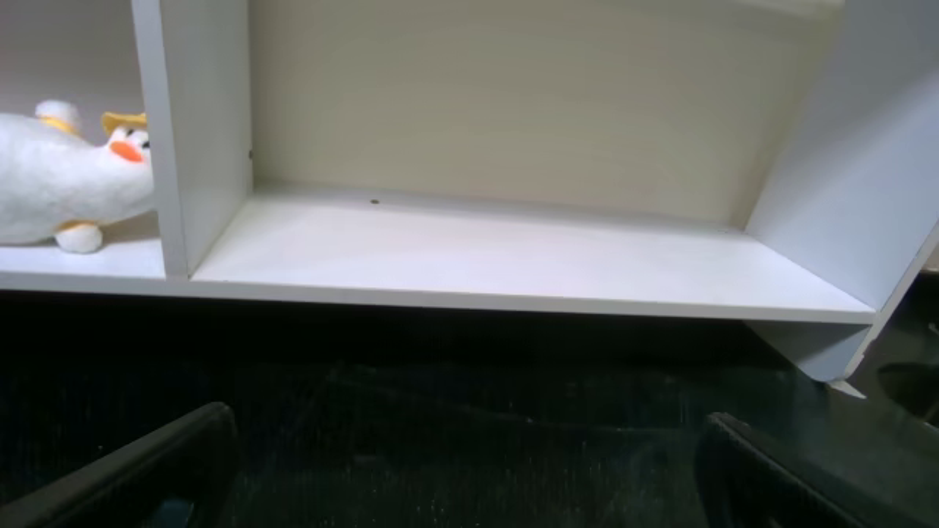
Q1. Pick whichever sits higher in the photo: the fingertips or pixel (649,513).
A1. the fingertips

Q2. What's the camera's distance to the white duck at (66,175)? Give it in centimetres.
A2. 29.2 cm

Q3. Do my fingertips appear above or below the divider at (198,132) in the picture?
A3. below

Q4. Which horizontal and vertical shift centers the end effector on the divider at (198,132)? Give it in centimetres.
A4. 17.1 cm to the left, then 0.8 cm up

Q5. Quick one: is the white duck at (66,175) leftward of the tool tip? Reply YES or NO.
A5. YES

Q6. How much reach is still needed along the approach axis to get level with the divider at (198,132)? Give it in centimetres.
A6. 22.5 cm

